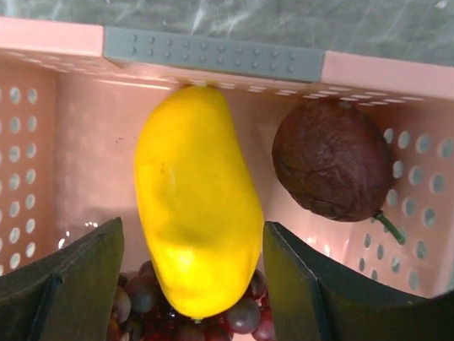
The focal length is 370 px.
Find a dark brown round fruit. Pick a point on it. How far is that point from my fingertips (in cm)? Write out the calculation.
Where the fingertips would meet: at (193, 228), depth ~ 14.9 cm
Dark brown round fruit: at (332, 159), depth ~ 16.5 cm
Forward = object depth - fingertip depth = 16.5 - 14.9 = 1.6 cm
Right of the fingertips ~ 6.2 cm
Down from the fingertips ~ -2.9 cm
Total distance = sqrt(forward**2 + right**2 + down**2) = sqrt(1.6**2 + 6.2**2 + (-2.9)**2) = 7.0 cm
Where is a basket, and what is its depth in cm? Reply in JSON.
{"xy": [12, 40], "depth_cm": 13.1}
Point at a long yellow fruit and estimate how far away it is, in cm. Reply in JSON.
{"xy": [197, 193], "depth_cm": 15.6}
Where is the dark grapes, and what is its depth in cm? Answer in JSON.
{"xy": [181, 332], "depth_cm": 20.1}
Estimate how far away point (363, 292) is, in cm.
7.4
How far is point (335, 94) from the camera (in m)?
0.16
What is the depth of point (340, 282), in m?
0.08
